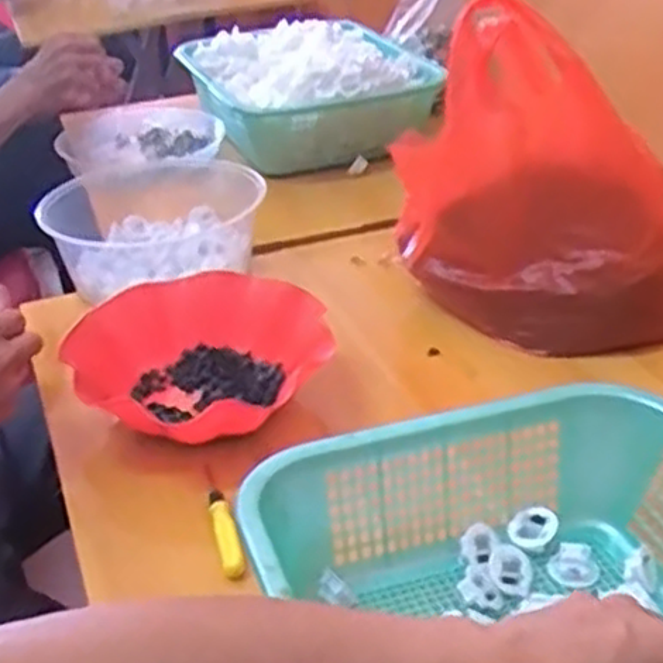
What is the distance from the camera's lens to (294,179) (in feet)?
4.272

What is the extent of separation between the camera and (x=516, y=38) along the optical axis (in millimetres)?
832

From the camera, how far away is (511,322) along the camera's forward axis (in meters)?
0.882

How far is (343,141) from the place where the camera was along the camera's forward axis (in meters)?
1.294

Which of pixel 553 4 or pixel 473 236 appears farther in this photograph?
pixel 553 4

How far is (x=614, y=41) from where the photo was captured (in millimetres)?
1108

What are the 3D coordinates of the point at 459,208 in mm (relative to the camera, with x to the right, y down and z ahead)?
(118, -113, 895)

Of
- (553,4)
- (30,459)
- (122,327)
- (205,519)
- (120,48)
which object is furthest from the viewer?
(120,48)

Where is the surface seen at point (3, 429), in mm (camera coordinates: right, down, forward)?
(-354, 105, 972)

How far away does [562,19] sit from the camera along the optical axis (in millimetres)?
1178

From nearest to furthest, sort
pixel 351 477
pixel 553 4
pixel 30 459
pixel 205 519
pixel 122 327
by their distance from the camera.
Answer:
pixel 351 477
pixel 205 519
pixel 122 327
pixel 30 459
pixel 553 4

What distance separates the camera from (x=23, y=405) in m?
0.989

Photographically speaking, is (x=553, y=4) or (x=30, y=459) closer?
(x=30, y=459)

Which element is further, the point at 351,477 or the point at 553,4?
the point at 553,4

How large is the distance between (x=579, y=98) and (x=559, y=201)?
8.6 cm

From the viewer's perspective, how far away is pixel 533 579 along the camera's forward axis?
615mm

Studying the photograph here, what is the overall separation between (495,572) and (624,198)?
1.293ft

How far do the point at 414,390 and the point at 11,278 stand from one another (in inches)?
41.78

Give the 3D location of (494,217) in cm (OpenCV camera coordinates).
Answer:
(14.8, -10.2, 88.3)

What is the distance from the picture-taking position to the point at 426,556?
24.67 inches

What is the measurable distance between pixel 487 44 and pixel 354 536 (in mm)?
452

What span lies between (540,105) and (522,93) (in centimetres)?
1.9

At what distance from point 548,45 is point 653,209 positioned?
0.559 feet
